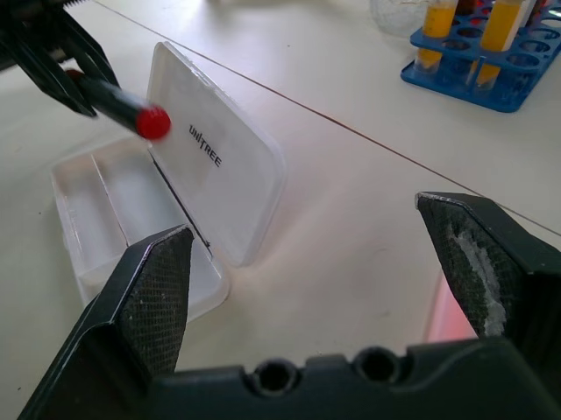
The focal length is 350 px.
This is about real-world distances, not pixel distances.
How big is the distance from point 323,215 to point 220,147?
3.70 inches

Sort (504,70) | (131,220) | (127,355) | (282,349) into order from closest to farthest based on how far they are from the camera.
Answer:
(127,355), (282,349), (131,220), (504,70)

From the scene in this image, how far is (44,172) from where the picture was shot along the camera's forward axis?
0.282 metres

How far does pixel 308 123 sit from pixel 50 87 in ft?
0.694

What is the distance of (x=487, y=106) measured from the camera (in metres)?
0.351

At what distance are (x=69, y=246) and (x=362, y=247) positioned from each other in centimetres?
20.0

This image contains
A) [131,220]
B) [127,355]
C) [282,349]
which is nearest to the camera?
[127,355]

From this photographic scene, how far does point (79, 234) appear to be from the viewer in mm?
240

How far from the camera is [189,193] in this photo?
0.816 ft

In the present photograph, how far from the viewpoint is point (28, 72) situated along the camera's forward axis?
8.06 inches

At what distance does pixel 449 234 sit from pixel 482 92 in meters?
0.342

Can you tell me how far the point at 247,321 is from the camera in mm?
201

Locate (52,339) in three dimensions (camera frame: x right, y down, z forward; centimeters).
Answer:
(-12.7, 7.4, 19.4)

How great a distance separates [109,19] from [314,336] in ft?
1.756

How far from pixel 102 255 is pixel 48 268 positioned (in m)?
0.035

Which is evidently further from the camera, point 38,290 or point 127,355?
point 38,290

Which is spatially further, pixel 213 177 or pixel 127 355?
pixel 213 177

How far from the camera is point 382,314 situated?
0.674ft

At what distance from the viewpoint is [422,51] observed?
36.9 cm

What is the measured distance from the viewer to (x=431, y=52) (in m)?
0.362

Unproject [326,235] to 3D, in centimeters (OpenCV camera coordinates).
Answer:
(3.6, 1.9, 24.5)

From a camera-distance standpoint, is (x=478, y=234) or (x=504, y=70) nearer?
(x=478, y=234)

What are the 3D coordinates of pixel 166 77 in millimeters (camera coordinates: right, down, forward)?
(-81, -98, 254)
